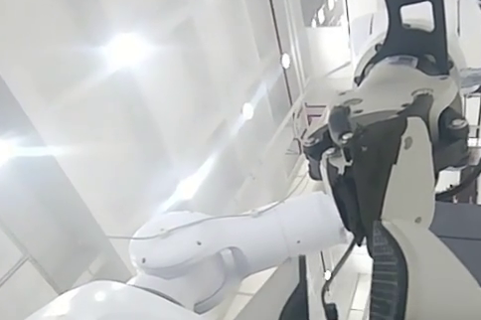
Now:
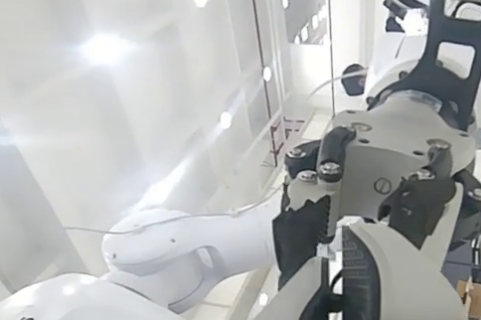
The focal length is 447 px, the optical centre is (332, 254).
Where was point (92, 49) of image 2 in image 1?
[114, 50]
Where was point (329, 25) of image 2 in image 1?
[345, 5]
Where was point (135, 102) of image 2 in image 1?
[159, 100]
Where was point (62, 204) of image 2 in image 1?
[97, 205]
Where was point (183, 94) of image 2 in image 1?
[204, 89]
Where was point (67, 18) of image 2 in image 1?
[88, 23]
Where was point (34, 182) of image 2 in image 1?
[70, 186]
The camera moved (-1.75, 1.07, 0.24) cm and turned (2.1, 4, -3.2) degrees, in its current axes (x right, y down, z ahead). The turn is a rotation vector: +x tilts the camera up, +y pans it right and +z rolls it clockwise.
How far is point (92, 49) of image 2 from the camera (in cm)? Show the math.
Match in image 1: (114, 50)
Lens distortion: small
With the camera's turn undone = (114, 50) rotated by (-2.1, -4, 3.2) degrees = (90, 50)
Shift in x = 90 - 92 = -2 px, too small to triangulate
Estimated depth ≈ 454.8 cm
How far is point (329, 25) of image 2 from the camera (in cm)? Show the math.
Match in image 1: (345, 5)
Lens distortion: small
With the camera's turn undone = (345, 5) rotated by (-2.1, -4, 3.2) degrees = (327, 26)
Shift in x = 327 - 329 = -2 px, too small to triangulate
Estimated depth ≈ 711.0 cm
